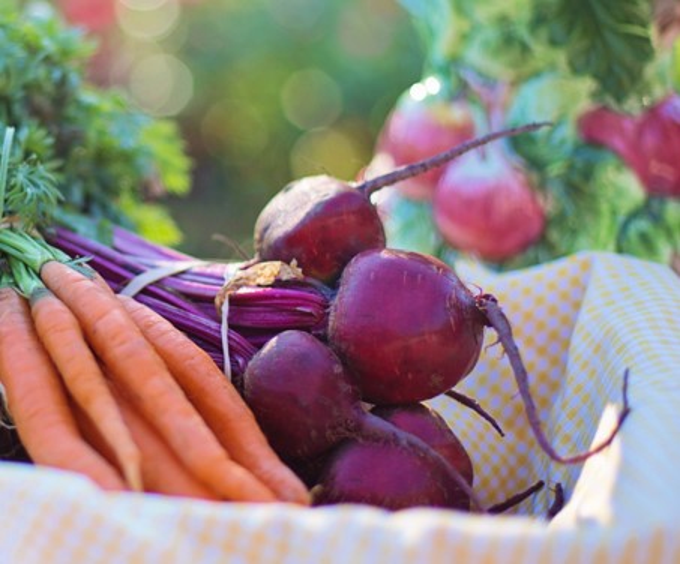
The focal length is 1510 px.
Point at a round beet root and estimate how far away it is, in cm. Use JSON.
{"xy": [385, 479], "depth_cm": 63.0}
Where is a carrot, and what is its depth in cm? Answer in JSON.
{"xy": [149, 384], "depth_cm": 62.8}
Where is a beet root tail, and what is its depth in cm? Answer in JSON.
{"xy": [526, 390], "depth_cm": 62.0}
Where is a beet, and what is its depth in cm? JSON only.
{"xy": [424, 333], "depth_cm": 65.0}
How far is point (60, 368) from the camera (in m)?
0.632
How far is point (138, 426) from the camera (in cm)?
62.3
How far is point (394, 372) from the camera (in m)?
0.655
